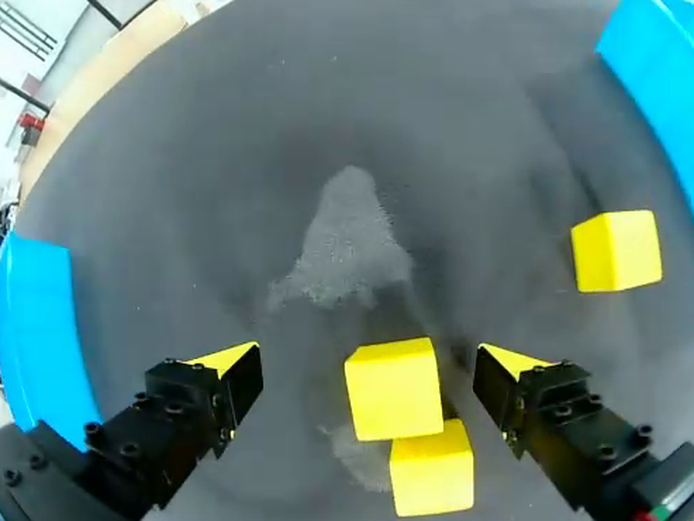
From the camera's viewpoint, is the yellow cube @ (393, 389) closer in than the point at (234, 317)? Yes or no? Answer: Yes.
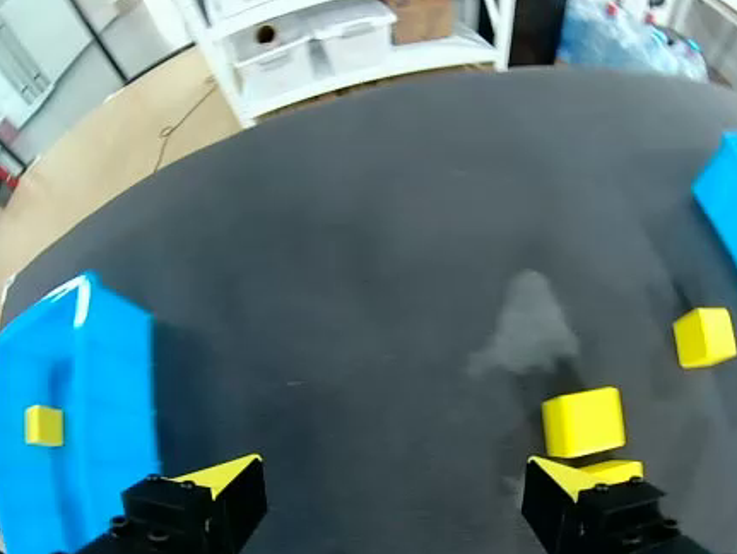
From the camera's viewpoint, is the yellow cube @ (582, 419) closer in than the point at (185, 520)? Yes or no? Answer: No.
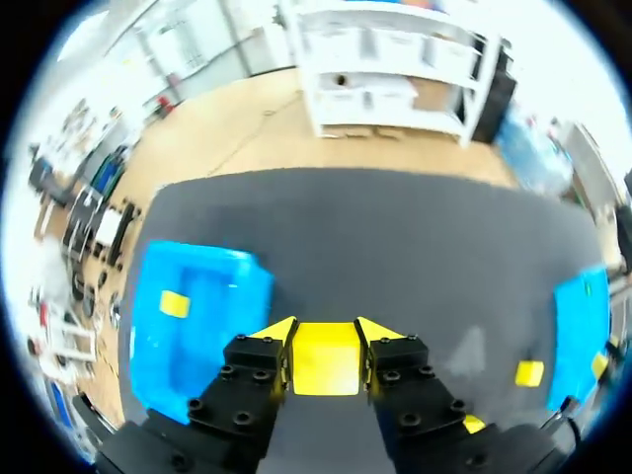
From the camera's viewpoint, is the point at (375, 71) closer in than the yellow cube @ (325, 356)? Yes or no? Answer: No.
